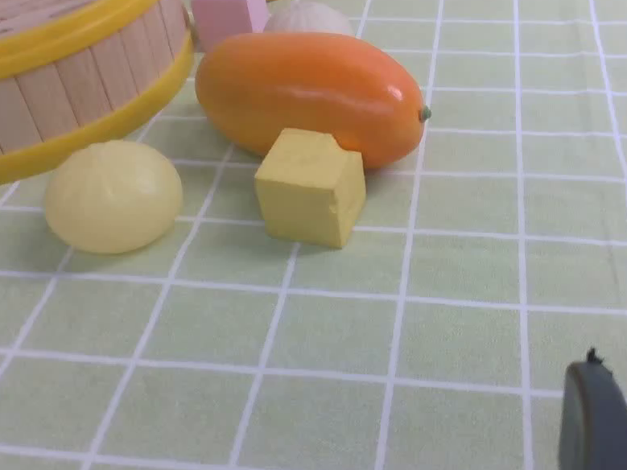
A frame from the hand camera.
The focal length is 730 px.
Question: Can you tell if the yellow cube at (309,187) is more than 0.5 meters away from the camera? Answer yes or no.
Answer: No

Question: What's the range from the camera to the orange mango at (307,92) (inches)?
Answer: The camera is 12.5 inches from the orange mango at (307,92).

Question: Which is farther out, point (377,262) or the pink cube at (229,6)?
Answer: The pink cube at (229,6) is further away.

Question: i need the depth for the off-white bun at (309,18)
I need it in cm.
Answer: The depth is 37.9 centimeters.

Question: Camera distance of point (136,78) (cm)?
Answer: I'd say 38.7 centimeters.

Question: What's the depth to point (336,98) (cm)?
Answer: It's 31.3 centimeters away.

